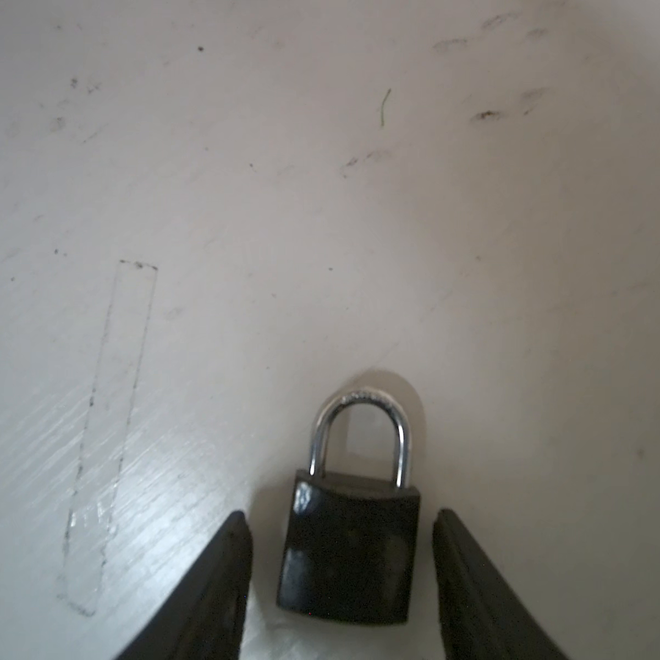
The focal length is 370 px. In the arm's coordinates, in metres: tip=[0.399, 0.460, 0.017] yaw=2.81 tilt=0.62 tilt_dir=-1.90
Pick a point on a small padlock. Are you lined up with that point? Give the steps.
Small padlock: pixel (346, 578)
Spot straight below the gripper: (338, 532)
Offset right in the image: about 0.002 m
Offset up in the image: about -0.008 m
Image right, in the arm's axes = (cos(yaw), sin(yaw)) = (cos(2.81), sin(2.81)) = (-0.946, 0.326)
Image up, in the arm's axes = (-sin(yaw), cos(yaw)) = (-0.326, -0.946)
Move = offset right * image right + offset up * image up = 0.002 * (-0.946, 0.326) + (-0.008) * (-0.326, -0.946) = (0.001, 0.008) m
Target = tip + move = (0.399, 0.460) + (0.001, 0.008) = (0.400, 0.468) m
Distance to move = sqrt(0.001^2 + 0.008^2) = 0.008 m
Lined up (within 0.02 m)? 0.008 < 0.02, so yes
